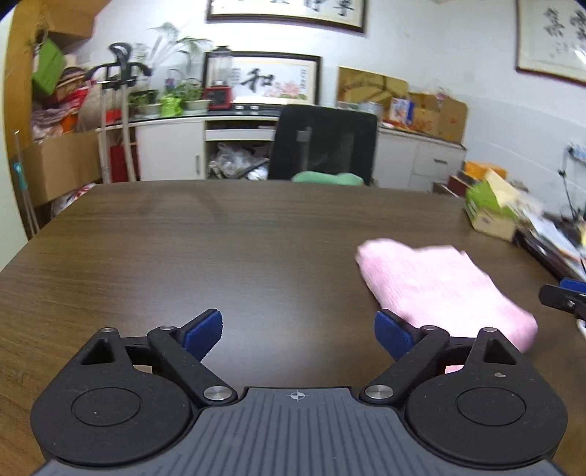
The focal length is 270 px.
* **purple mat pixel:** not in the image
* **pink towel pixel:** 440,289
